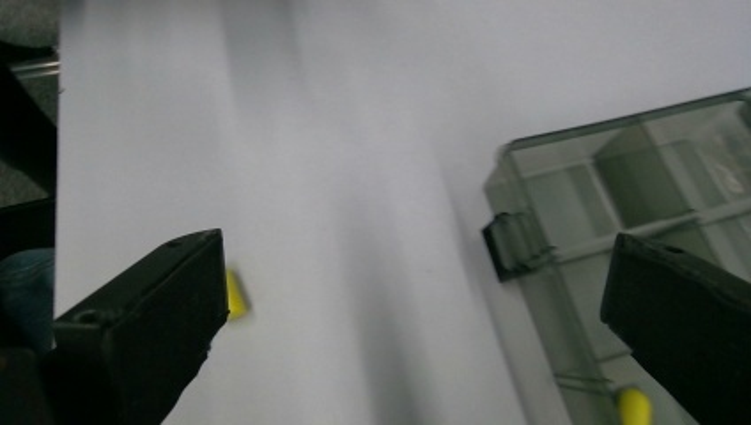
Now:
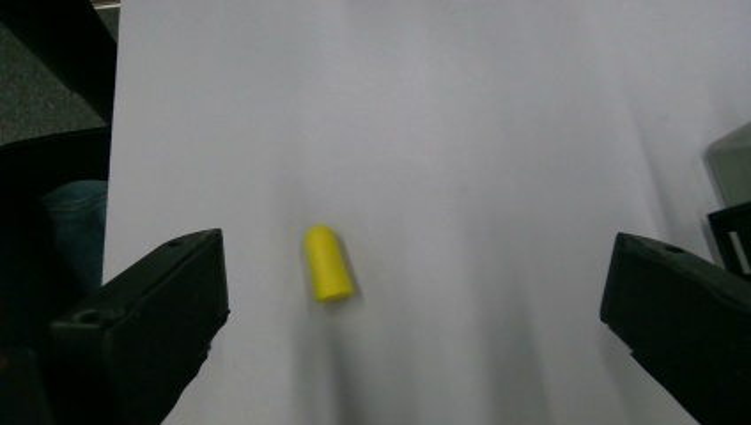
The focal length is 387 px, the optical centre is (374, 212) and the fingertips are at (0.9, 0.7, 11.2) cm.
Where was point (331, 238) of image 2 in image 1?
[230, 274]
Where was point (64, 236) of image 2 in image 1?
[12, 302]
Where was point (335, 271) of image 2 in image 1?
[232, 296]
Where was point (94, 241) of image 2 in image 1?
[42, 302]
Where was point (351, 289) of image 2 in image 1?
[244, 309]
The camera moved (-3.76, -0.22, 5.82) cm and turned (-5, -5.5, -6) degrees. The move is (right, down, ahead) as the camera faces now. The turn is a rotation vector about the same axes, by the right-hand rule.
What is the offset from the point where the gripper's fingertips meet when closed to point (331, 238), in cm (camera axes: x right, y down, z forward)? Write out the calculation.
Same point in image 1: (230, 274)
Lens distortion: small
Without the rotation = (230, 274) rotated by (5, 5.5, 6) degrees = (268, 226)
Shift in x = 268 − 331 = -63 px
Pixels from centre = 268 − 374 = -106 px
Depth = (focal length × move right − pixels from centre × move ahead) ÷ shift = (387 × (-3.76) − (-106) × 5.82) ÷ (-63) = (-1455.12 − (-616.92)) ÷ (-63) = -838.2 ÷ (-63) = 13.3 cm
Right of the camera = (x − centre x) × depth ÷ focal length = (331 − 374) × 13.3 ÷ 387 = -1.5 cm
Down from the camera = (y − centre y) × depth ÷ focal length = (238 − 212) × 13.3 ÷ 387 = 0.9 cm
From the fingertips = (right, down, depth) − fingertips = (-1.5, 0.9, 13.3) − (0.9, 0.7, 11.2) = (-2.4, 0.2, 2.1) cm
Between the fingers? no
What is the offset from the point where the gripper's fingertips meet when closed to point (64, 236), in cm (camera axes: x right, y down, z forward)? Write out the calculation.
Same point in image 1: (12, 302)
Lens distortion: small, but the parallax is too slight for a reliable depth
Depth ≈ 24.7 cm
Right of the camera ≈ -20.1 cm
Down from the camera ≈ 1.6 cm
From the fingertips = (right, down, depth) − fingertips = (-20.1, 1.6, 24.7) − (0.9, 0.7, 11.2) = (-21.0, 0.9, 13.5) cm
Between the fingers? no
